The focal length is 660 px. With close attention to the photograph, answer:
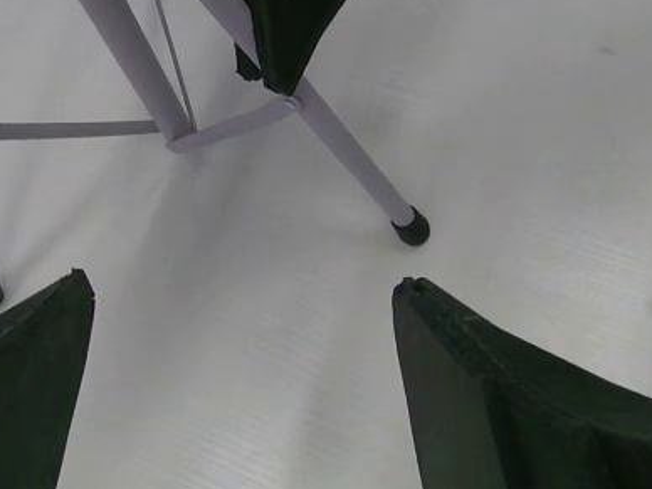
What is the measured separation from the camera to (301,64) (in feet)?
0.904

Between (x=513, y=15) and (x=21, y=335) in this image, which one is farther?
(x=513, y=15)

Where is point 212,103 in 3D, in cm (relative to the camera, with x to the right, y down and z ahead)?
(-8.0, -9.9, 45.2)

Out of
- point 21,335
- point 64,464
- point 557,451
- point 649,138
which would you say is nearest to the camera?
point 557,451

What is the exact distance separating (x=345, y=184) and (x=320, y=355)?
0.111 m

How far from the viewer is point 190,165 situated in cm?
43.9

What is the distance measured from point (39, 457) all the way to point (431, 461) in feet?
0.231

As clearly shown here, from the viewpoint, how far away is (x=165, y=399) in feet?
1.299

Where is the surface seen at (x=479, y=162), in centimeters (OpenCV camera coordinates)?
(9.9, -5.4, 43.2)

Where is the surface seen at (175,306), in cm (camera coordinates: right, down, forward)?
(-9.5, 3.9, 41.2)

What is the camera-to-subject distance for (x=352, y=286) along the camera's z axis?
412mm

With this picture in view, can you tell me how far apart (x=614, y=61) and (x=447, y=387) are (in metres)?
0.407

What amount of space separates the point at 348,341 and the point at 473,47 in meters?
0.220

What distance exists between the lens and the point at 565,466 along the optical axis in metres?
0.069

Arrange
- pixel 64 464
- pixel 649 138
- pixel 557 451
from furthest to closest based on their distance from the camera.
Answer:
pixel 649 138, pixel 64 464, pixel 557 451

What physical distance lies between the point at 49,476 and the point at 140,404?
0.288 meters

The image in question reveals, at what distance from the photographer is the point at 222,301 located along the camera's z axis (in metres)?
0.412

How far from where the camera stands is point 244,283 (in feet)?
1.361

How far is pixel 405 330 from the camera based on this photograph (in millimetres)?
143

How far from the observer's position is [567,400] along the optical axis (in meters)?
0.082

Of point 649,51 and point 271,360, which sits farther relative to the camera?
point 649,51

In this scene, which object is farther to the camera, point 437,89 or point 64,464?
point 437,89

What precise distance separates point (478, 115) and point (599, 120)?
0.252ft
